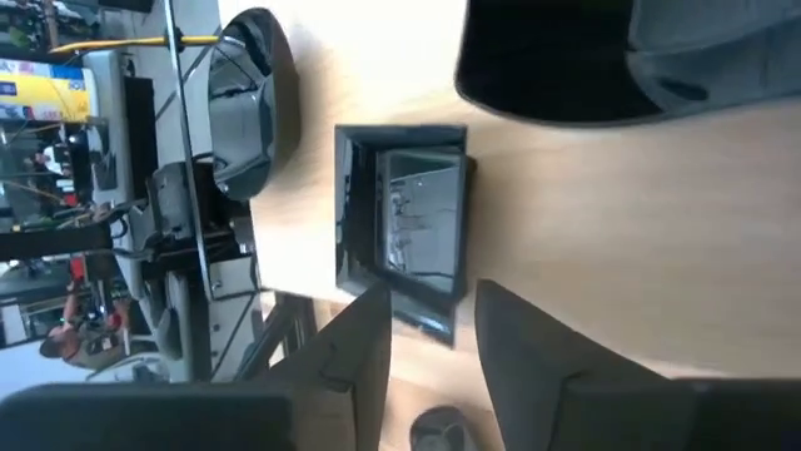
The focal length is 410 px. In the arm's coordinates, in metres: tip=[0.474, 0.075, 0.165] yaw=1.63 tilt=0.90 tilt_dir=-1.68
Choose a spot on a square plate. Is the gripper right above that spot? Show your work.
Square plate: pixel (403, 226)
Spot straight below the gripper: (483, 281)
Gap right in the image ≈ -0.033 m
Gap up in the image ≈ 0.012 m
Image right, in the arm's axes = (cos(yaw), sin(yaw)) = (cos(1.63), sin(1.63)) = (-0.059, 0.998)
Image up, in the arm's axes = (-sin(yaw), cos(yaw)) = (-0.998, -0.059)
Move = gap right × image right + gap up × image up = -0.033 × (-0.059, 0.998) + 0.012 × (-0.998, -0.059) = (-0.010, -0.034) m
Target = tip + move = (0.474, 0.075) + (-0.010, -0.034) = (0.464, 0.041) m
Distance to move = √((-0.010)² + (-0.034)²) = 0.035 m
Lined up (within 0.02 m)? 0.035 ≥ 0.02, so no
